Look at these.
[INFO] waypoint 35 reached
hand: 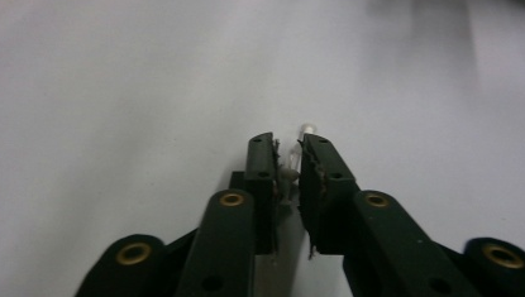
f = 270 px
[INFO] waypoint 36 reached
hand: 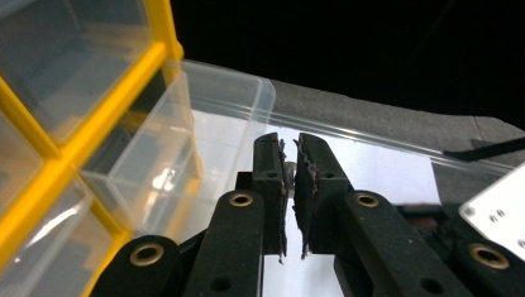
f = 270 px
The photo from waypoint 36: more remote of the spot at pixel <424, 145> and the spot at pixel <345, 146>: The spot at pixel <424, 145>.
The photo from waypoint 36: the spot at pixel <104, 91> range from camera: 16.8 cm.
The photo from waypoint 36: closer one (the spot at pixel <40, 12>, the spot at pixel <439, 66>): The spot at pixel <40, 12>.
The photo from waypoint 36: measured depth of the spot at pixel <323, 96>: 141.0 cm.
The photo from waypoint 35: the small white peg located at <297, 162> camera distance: 10.2 cm.
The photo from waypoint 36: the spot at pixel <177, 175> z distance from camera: 27.3 cm.
